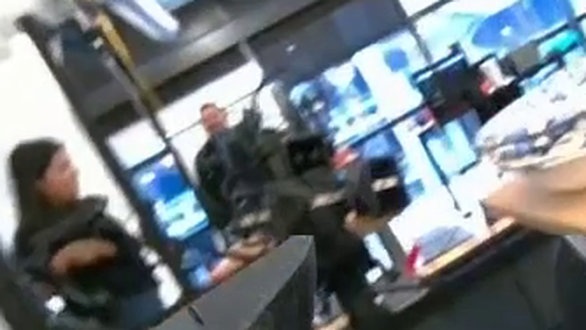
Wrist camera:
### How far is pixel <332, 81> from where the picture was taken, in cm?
399.9 centimetres

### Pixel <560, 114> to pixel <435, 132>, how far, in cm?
353.6 centimetres

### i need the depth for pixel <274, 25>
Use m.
4.057 metres

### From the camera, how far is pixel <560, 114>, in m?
0.336 metres

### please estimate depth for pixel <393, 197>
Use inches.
24.9 inches

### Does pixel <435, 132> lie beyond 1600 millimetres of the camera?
Yes

